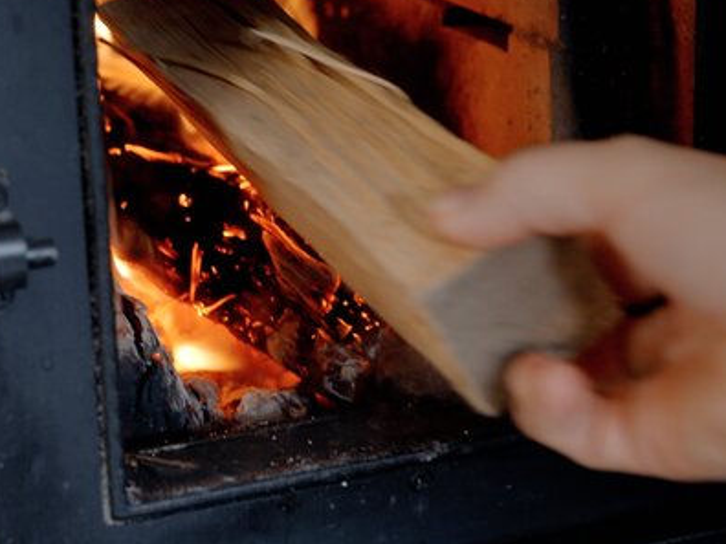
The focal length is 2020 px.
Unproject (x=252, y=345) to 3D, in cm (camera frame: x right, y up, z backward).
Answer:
(-7, -5, -124)

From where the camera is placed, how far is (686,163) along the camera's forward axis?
32.3 inches

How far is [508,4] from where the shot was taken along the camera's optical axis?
1258 millimetres

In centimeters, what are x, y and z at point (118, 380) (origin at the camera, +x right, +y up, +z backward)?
(-13, -6, -108)

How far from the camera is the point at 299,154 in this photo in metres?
1.09

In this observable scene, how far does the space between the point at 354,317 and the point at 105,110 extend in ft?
0.69

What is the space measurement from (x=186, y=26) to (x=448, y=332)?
11.2 inches

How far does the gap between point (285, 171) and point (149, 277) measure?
0.19 m

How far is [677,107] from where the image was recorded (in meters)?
1.18

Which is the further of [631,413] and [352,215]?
[352,215]

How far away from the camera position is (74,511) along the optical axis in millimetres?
1044

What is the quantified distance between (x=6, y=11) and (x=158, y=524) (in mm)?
280

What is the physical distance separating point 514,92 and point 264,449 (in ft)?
0.98

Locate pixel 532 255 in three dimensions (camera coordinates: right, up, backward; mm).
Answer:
(82, 8, -975)

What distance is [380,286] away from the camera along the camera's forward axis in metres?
1.02

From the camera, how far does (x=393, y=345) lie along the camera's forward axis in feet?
3.94

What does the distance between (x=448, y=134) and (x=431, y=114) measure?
25cm

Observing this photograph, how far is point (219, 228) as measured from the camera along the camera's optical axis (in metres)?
1.27

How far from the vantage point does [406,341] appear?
1141 millimetres

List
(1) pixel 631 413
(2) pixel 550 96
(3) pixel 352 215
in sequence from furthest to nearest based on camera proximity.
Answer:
(2) pixel 550 96
(3) pixel 352 215
(1) pixel 631 413

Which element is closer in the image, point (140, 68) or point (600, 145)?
point (600, 145)

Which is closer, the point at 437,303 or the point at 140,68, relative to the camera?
the point at 437,303

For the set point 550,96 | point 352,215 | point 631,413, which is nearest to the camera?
point 631,413
